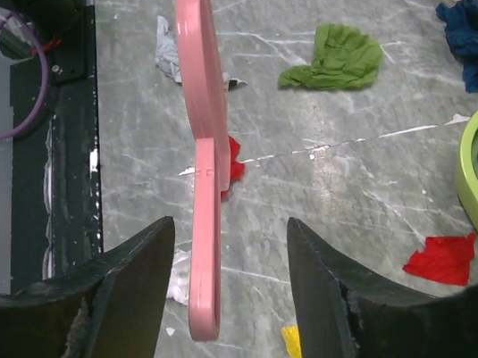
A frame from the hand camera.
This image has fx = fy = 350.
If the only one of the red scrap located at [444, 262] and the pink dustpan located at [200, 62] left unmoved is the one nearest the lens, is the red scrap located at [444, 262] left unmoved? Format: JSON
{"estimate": "no"}
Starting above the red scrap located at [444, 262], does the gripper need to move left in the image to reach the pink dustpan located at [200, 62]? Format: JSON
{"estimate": "yes"}
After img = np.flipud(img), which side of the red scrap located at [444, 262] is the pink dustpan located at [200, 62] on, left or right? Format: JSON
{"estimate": "left"}
